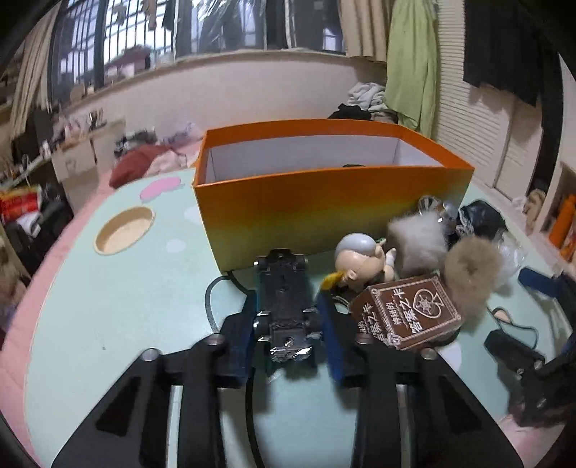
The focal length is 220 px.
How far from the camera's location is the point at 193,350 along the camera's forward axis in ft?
0.22

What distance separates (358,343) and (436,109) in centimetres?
136.7

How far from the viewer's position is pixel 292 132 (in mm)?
210

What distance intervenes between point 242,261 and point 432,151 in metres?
0.24

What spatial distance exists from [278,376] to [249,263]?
0.249ft

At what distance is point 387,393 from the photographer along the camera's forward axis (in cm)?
4.7

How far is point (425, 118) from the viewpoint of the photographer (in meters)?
0.86

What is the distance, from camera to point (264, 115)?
127.4cm

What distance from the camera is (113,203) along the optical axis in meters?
0.22

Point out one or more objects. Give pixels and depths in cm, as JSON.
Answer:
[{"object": "upside-down black toy car", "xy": [286, 299], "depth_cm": 11.2}, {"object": "brown card box", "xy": [407, 315], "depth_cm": 9.9}, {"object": "grey pompom", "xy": [418, 241], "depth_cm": 11.2}, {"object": "orange box", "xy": [324, 212], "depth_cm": 12.9}, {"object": "bald figurine", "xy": [356, 257], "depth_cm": 12.0}, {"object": "tan pompom", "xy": [468, 268], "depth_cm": 9.9}]

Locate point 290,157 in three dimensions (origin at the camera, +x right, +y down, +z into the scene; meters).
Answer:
(0.004, -0.090, 0.225)

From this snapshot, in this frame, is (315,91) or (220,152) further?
(315,91)

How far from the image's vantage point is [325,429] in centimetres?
7.6

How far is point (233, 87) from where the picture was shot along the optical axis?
1.12 m

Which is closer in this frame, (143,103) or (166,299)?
(166,299)

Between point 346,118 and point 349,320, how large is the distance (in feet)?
4.44

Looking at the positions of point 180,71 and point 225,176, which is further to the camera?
point 180,71

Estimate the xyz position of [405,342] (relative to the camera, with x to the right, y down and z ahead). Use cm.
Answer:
(5.7, 4.8, 8.8)
